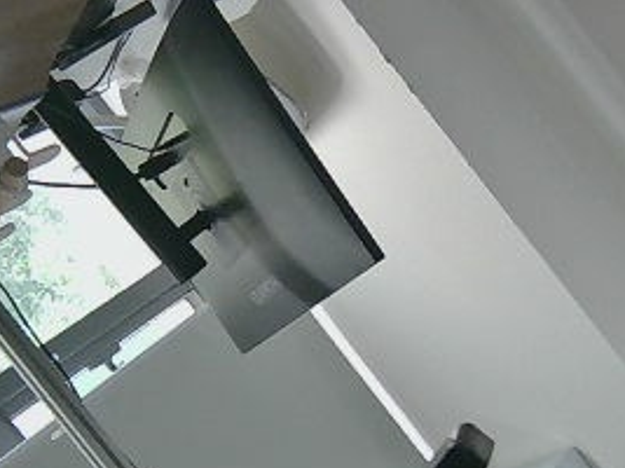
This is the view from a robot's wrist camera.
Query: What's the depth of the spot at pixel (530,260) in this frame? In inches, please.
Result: Approximately 95.4in
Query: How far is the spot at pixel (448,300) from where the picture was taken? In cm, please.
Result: Approximately 265.6cm
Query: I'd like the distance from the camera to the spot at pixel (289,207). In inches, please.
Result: Approximately 43.3in
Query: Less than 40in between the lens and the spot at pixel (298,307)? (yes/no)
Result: No
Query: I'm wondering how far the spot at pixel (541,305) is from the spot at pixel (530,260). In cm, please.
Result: Approximately 11.5cm
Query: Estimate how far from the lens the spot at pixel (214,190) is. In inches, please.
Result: Approximately 48.1in
